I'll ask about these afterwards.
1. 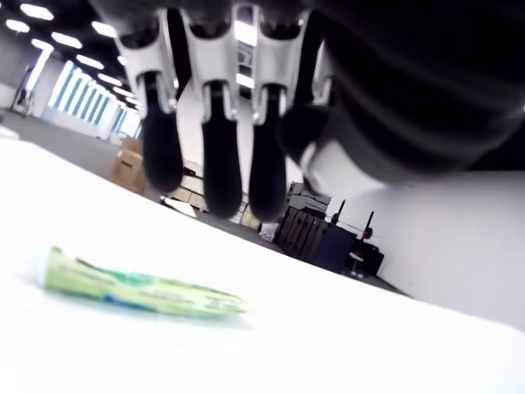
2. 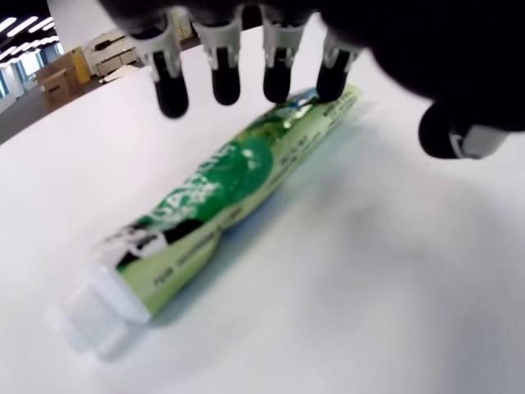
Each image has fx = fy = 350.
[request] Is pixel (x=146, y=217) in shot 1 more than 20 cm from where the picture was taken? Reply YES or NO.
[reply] YES
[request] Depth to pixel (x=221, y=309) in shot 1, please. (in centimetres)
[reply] 21.8 cm
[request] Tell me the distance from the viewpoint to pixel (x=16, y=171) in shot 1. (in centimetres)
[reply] 33.1 cm
